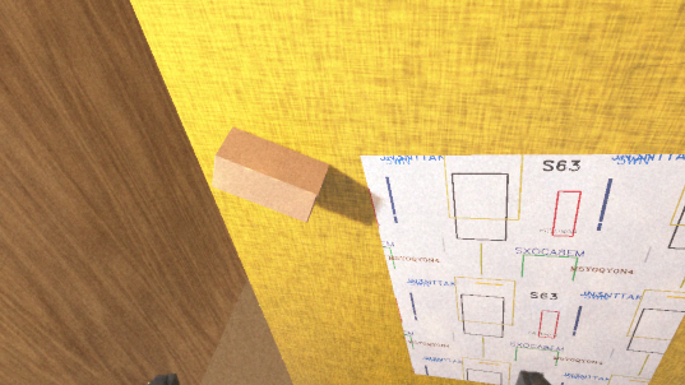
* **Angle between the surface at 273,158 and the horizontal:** 90°
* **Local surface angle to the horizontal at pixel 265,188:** 0°
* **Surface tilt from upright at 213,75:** 90°
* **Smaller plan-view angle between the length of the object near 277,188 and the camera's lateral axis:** 16°
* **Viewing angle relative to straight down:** 48°
